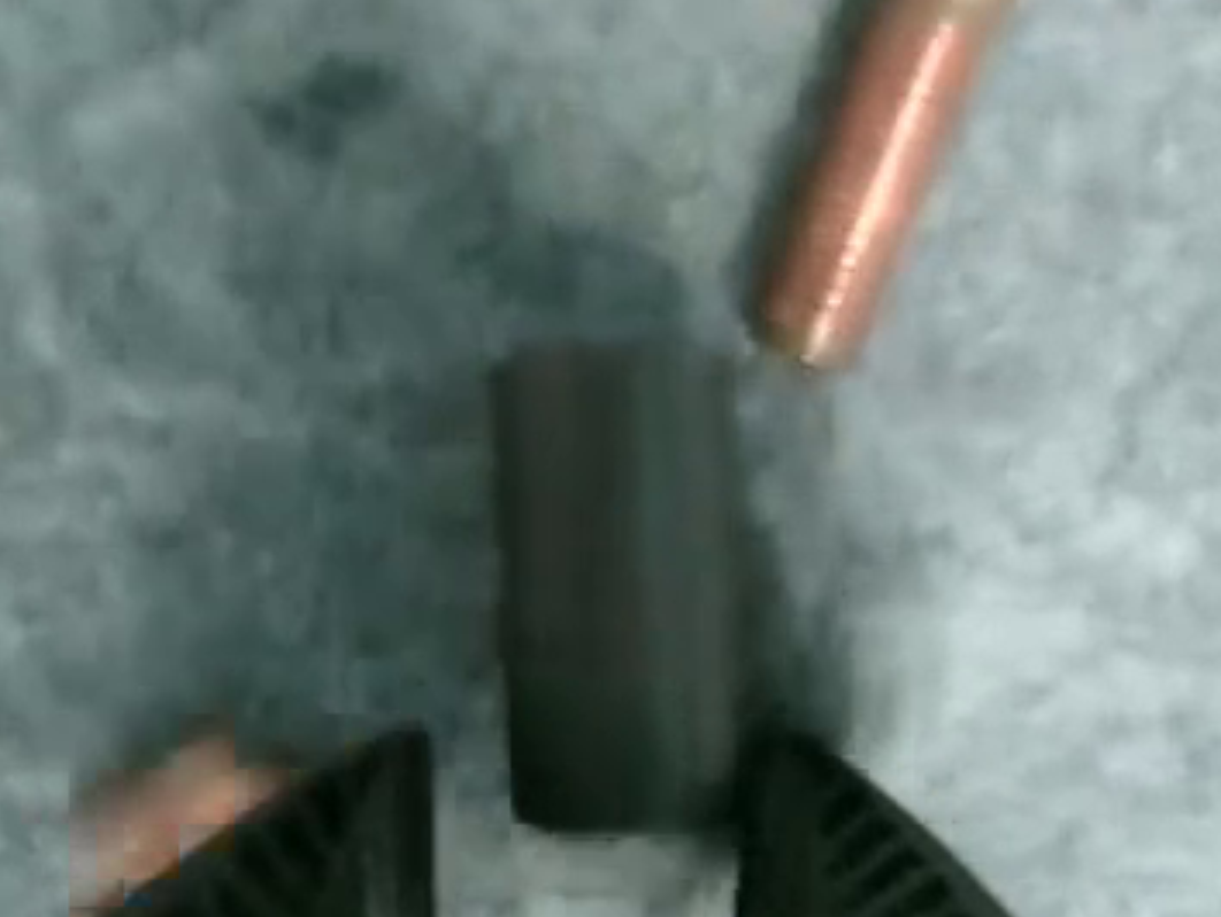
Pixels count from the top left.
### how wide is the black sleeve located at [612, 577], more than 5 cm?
no

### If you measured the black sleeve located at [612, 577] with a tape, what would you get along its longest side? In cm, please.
about 3.7 cm

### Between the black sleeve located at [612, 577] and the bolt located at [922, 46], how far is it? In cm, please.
about 4.6 cm

